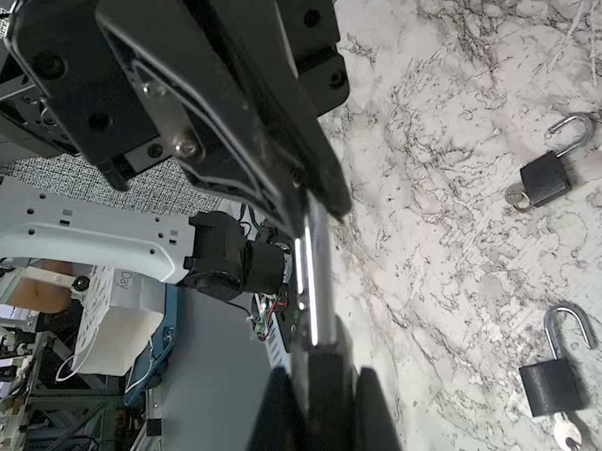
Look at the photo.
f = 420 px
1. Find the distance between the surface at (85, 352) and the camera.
~95.6 centimeters.
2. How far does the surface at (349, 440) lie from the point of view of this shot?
~8.2 centimeters.
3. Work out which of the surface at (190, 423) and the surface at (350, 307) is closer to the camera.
The surface at (350, 307).
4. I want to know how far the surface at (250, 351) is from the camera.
~64.0 centimeters.
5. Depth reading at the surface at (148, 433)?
~86.8 centimeters.
